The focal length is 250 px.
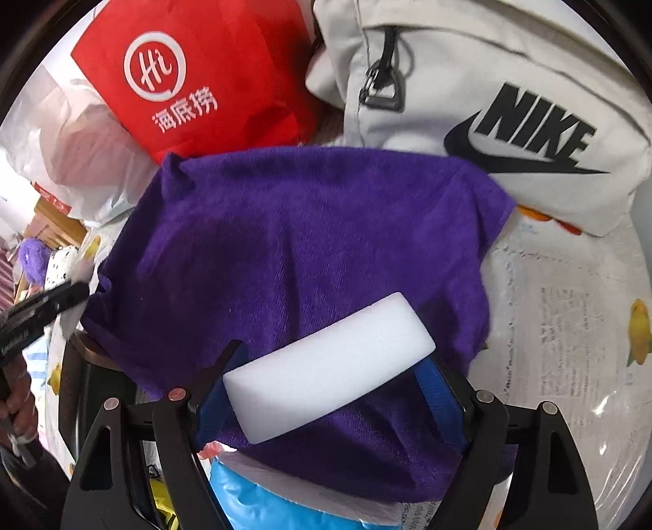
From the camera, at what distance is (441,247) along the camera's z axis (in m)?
0.14

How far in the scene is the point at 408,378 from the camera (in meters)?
0.12

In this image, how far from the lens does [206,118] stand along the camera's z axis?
19.2 centimetres

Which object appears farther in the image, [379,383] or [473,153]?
[473,153]

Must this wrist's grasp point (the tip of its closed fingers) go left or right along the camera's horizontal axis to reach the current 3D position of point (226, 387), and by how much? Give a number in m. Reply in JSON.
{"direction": "left", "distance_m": 0.041}

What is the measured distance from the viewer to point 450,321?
115 mm

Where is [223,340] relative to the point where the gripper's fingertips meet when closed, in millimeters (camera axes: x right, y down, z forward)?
(-76, 7, 31)

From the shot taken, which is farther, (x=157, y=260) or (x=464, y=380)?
(x=157, y=260)

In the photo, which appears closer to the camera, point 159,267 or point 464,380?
point 464,380

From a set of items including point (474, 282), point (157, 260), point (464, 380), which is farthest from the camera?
point (157, 260)

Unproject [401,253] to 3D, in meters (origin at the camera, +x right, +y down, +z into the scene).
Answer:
(0.046, -0.015, 0.158)

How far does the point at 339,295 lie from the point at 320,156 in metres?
0.11

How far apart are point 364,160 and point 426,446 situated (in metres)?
0.18

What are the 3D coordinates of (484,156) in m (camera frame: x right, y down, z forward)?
(0.102, -0.081, 0.131)

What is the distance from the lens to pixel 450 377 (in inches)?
3.13

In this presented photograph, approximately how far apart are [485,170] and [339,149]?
0.11 metres

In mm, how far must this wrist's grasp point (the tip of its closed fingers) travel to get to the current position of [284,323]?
42

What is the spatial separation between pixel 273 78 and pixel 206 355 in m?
0.23

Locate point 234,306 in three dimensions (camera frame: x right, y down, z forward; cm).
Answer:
(-7.0, 2.1, 17.1)

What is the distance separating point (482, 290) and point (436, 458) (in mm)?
87

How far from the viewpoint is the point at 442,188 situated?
148 millimetres

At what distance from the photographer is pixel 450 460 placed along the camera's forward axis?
7.9cm

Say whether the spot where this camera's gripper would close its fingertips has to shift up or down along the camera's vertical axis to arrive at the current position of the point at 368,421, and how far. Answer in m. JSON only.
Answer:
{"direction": "down", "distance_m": 0.039}

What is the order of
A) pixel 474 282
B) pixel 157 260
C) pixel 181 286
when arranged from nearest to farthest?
pixel 474 282 → pixel 181 286 → pixel 157 260

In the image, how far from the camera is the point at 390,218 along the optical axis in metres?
0.17

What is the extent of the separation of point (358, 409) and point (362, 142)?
7.28 inches

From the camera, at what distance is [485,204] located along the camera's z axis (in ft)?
0.44
